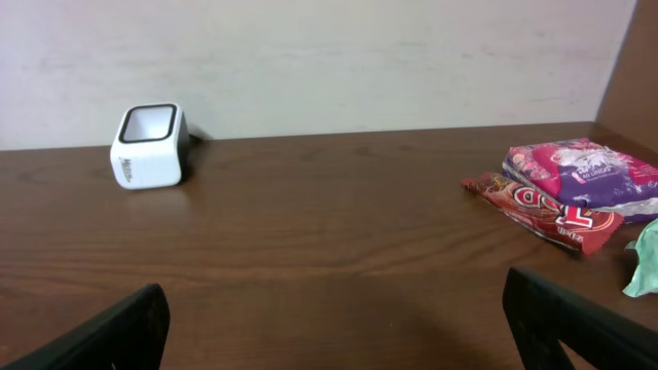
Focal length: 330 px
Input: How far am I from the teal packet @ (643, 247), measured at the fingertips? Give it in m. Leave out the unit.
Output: 0.34
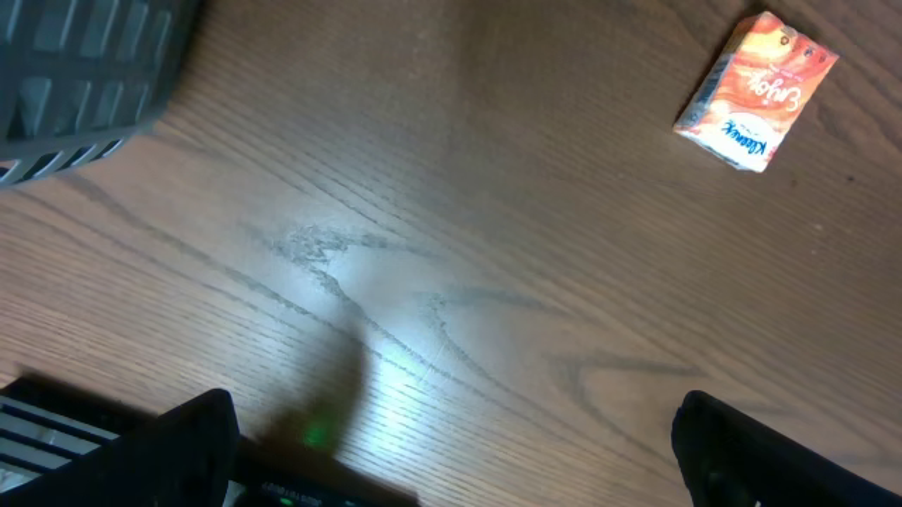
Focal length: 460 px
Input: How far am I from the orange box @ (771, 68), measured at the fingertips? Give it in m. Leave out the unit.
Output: 0.27
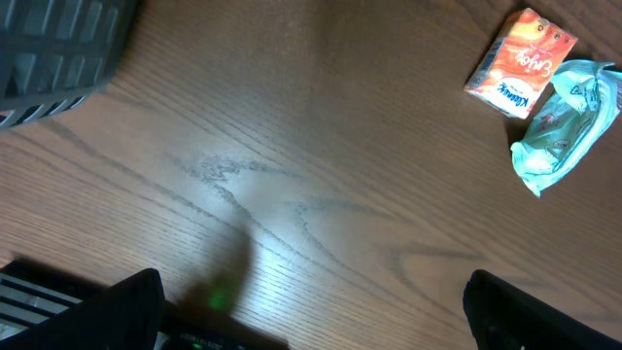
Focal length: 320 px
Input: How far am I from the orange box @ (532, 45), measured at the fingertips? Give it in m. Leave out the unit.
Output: 0.27
